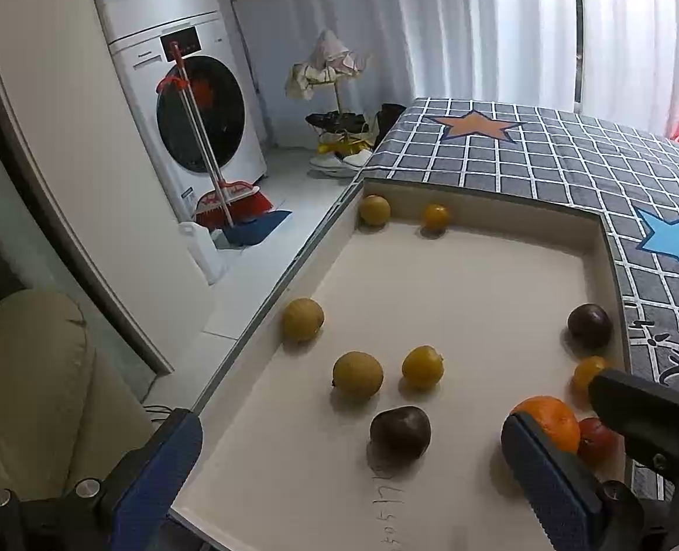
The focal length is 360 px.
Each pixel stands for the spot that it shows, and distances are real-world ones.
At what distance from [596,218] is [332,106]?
1.715 m

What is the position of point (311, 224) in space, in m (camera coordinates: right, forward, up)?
(-0.108, 1.372, 0.194)

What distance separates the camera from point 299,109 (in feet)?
5.880

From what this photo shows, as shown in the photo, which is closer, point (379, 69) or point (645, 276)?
point (645, 276)

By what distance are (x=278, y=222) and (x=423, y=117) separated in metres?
0.942

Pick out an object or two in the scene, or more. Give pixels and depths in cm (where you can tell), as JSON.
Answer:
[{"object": "broom", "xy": [229, 200], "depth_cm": 121.7}, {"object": "beige sofa", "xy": [24, 405]}, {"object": "shallow white tray", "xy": [462, 283], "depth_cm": 24.4}]

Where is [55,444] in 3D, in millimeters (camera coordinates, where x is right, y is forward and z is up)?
(-386, 331, -214)

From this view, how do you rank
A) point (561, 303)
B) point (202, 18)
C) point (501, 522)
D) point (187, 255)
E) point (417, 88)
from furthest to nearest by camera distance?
point (417, 88)
point (202, 18)
point (187, 255)
point (561, 303)
point (501, 522)

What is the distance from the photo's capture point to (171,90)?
1028mm

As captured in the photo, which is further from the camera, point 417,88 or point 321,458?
point 417,88

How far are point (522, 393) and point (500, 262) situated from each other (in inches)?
4.41

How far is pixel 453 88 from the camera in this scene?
141.9 centimetres

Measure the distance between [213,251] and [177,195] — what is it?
11.22 inches

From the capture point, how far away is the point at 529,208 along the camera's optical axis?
259 millimetres

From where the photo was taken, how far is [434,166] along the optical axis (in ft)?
1.276

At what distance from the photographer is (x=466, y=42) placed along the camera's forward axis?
48.81 inches

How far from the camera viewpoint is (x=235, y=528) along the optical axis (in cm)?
14.1

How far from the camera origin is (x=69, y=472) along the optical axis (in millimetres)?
363
